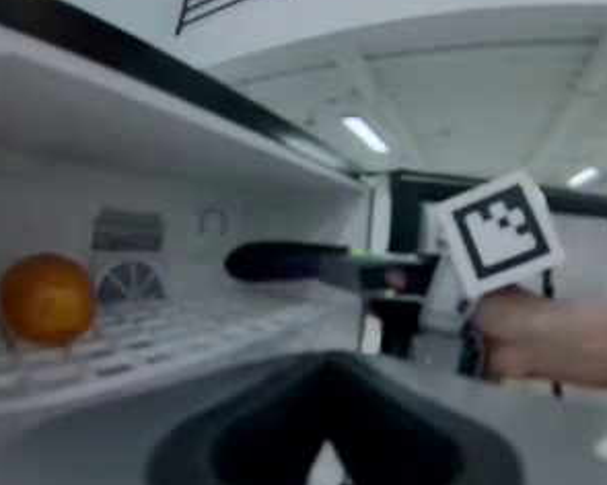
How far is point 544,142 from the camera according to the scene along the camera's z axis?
333.2cm

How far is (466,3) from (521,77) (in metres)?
1.37

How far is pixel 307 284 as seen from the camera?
413 mm

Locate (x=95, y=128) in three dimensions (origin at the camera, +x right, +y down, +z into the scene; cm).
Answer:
(-13.0, -6.7, 16.4)

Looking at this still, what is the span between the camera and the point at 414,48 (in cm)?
209.0

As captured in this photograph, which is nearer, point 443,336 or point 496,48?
point 443,336

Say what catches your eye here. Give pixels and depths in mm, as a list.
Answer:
- eggplant [289,266]: 310 mm
- ribbed white shelf [175,342]: 239 mm
- round orange fruit [48,294]: 166 mm

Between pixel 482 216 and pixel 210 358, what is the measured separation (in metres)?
0.21

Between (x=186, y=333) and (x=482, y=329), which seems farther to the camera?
(x=186, y=333)

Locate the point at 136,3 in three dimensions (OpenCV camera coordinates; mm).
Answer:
(-1714, -2321, 2345)

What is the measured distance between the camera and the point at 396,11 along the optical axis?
147.0cm

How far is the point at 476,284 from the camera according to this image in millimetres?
179

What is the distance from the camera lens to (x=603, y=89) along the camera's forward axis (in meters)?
1.88

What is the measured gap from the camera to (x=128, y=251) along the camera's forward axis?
1.101 feet

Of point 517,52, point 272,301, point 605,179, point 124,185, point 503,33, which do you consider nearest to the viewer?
point 124,185

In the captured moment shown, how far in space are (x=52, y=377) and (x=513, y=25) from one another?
218.5 cm

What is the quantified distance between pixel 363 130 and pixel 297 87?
35.31 inches

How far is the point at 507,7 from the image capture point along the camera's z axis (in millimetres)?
1158
